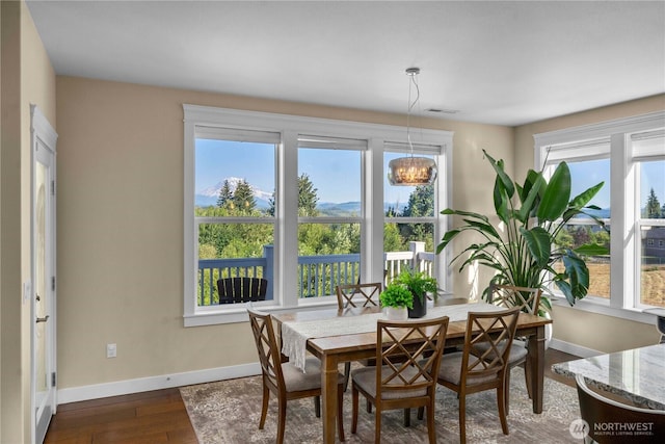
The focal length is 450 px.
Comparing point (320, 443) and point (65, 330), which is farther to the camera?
point (65, 330)

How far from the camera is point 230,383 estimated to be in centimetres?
407

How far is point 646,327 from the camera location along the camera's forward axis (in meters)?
4.28

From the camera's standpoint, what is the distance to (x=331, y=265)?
482cm

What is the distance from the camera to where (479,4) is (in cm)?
241

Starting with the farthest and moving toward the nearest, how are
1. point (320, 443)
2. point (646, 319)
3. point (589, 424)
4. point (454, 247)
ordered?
1. point (454, 247)
2. point (646, 319)
3. point (320, 443)
4. point (589, 424)

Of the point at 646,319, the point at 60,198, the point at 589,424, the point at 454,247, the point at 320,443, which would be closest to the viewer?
the point at 589,424

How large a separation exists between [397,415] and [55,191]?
3142 mm

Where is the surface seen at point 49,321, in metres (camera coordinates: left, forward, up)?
(2.09, 3.31, -0.74)

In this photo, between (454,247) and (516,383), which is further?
(454,247)

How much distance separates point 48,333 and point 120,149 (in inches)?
60.6

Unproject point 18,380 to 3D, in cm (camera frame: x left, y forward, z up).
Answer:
(163, 232, -82)

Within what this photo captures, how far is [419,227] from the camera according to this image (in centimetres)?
528

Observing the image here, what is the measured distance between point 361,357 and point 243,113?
2585 mm

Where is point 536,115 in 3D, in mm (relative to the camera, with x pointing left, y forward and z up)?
(-2317, 5090, 1203)

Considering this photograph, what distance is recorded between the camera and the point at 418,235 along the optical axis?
5.28 metres

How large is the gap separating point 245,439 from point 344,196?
2.65 meters

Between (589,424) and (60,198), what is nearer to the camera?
(589,424)

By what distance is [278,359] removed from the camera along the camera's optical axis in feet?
8.96

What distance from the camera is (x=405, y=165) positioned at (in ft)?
11.0

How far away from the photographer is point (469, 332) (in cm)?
286

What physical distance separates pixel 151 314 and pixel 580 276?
12.8 ft

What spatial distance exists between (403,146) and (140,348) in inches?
133
